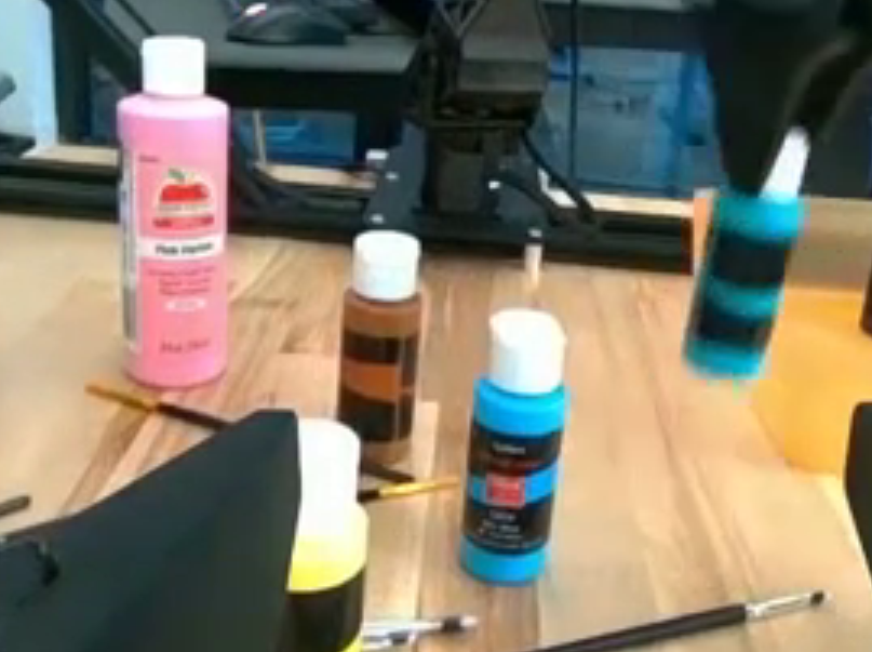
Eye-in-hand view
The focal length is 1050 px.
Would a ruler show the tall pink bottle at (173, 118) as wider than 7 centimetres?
no
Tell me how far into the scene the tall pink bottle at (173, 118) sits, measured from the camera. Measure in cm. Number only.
46.5
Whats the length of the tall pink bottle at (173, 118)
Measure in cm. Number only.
16.5
